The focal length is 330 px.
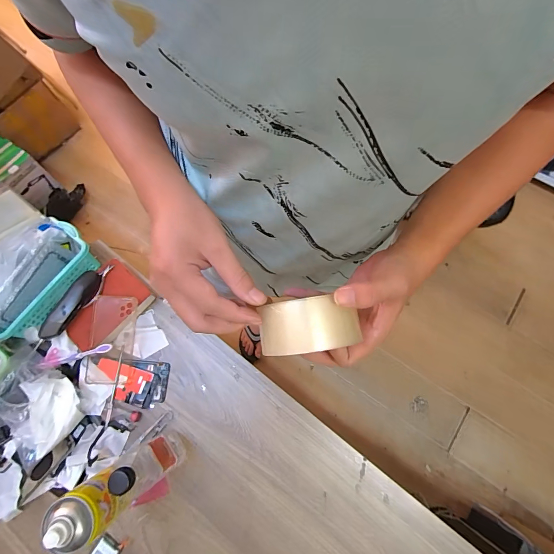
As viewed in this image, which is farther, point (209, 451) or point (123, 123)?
point (209, 451)

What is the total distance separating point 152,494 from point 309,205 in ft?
1.89

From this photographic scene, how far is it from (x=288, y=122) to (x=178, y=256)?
14.2 cm

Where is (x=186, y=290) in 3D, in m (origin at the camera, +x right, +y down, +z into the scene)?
(-0.080, 0.011, 0.285)

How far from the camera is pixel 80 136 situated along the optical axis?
164.4cm

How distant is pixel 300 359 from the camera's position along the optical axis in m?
1.33

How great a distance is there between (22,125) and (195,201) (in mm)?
1663

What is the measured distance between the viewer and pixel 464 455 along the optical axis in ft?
4.06

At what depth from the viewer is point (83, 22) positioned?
19.3 cm

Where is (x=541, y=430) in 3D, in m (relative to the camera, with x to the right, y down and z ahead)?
(0.985, 0.572, 1.267)

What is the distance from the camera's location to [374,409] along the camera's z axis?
1305 millimetres

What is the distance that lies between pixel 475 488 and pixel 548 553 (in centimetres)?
27.6

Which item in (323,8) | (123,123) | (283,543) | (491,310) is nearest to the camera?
(323,8)

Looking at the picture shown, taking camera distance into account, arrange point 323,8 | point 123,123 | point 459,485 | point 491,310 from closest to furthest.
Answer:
1. point 323,8
2. point 123,123
3. point 459,485
4. point 491,310

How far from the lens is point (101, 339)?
609mm

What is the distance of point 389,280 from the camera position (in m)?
0.31

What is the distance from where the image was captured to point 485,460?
1.24 m

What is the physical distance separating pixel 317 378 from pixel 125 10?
1290mm

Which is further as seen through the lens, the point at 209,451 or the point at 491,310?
the point at 491,310

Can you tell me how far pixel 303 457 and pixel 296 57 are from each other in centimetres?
59.7

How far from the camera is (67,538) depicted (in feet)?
1.21

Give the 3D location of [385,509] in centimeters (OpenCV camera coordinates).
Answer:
(18.0, 38.7, 56.0)

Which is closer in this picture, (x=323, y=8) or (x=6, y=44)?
(x=323, y=8)
